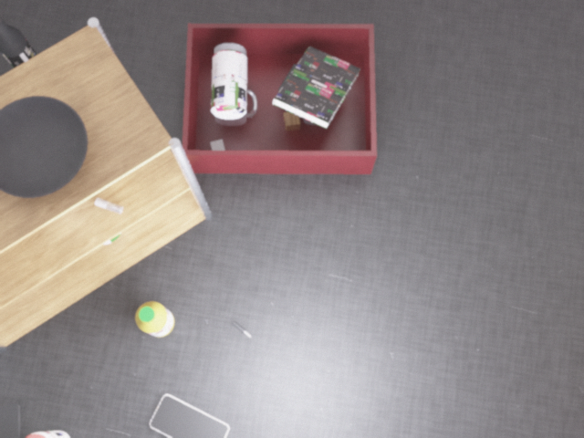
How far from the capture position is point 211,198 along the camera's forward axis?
1.594 meters

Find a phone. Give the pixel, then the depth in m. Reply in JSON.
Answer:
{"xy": [185, 421], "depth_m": 1.468}

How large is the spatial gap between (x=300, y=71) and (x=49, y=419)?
2.901 ft

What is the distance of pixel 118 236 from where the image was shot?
155.6cm

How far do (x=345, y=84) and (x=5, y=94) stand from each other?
686mm

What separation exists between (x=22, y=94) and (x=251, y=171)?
554 mm

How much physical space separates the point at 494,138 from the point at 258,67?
21.88 inches

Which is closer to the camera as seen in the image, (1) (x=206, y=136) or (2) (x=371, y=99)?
(2) (x=371, y=99)

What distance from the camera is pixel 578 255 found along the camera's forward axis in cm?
155.7

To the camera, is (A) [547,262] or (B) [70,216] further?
(A) [547,262]

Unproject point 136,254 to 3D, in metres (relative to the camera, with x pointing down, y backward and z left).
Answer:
(0.075, -1.556, 0.333)

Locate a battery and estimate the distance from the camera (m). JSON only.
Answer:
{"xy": [109, 205], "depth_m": 1.337}

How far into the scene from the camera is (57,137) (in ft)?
3.754

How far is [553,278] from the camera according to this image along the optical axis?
1.545 m

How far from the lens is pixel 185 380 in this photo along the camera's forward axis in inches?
58.92

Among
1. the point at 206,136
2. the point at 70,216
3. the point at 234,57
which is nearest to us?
the point at 70,216

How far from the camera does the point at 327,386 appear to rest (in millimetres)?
1492

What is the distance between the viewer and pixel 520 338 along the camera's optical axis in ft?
4.967

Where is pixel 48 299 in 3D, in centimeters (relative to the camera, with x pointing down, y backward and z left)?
(17.0, -153.2, 51.3)
